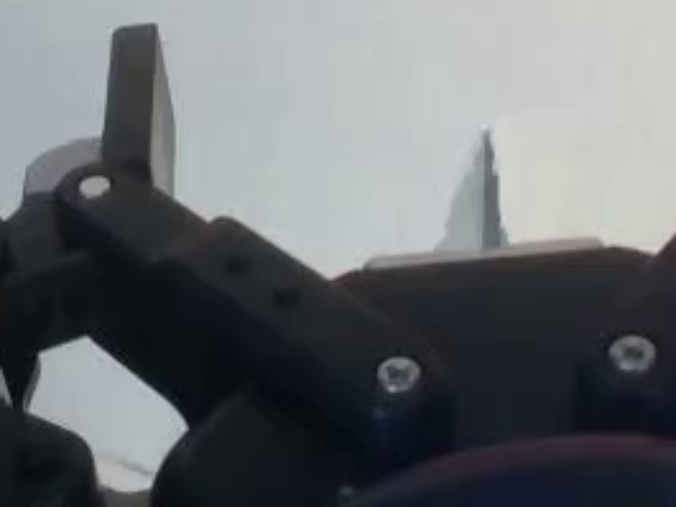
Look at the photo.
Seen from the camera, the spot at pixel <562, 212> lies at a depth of 0.742 m.
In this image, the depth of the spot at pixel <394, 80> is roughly 0.678 m.
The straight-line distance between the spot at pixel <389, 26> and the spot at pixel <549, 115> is 0.089 m.
